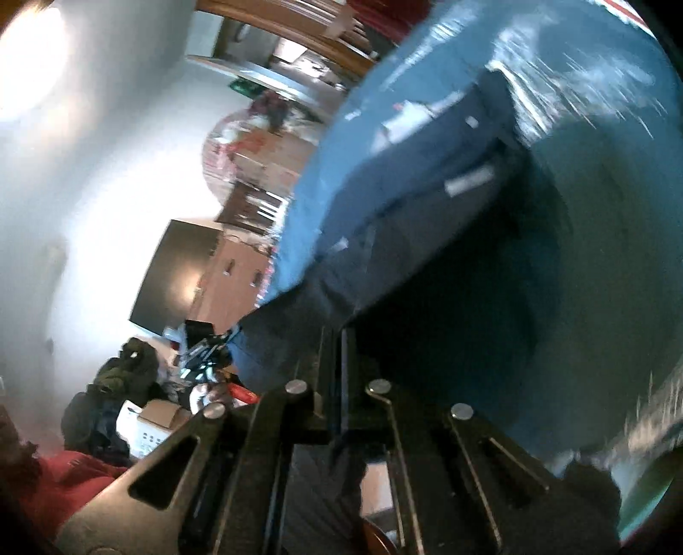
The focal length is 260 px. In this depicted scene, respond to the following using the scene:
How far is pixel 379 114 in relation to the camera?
0.635 meters

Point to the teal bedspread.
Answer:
(598, 239)

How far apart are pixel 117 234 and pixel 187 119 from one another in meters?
1.427

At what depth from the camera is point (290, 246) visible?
2.813ft

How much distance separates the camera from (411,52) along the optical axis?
651mm

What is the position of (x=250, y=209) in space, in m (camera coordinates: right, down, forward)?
(-0.735, -0.530, 2.116)

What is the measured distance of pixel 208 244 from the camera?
5.876 feet

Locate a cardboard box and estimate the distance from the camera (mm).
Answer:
(150, 423), 918 mm

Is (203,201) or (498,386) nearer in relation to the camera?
(498,386)

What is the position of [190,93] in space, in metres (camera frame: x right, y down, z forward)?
(-1.729, -2.106, 2.205)

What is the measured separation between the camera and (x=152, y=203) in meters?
1.808

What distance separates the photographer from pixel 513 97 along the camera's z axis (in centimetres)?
21.8

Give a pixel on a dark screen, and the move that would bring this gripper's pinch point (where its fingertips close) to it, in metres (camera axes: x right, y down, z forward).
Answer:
[179,278], offset (-1.138, 0.012, 1.530)

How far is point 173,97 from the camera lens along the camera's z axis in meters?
2.103

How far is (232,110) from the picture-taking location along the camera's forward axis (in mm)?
2372

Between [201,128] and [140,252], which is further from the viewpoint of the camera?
[201,128]

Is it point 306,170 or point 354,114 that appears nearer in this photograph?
point 354,114

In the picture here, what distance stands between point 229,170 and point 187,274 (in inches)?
36.98

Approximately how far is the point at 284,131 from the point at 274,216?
0.883 metres

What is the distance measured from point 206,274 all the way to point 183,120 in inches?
73.57
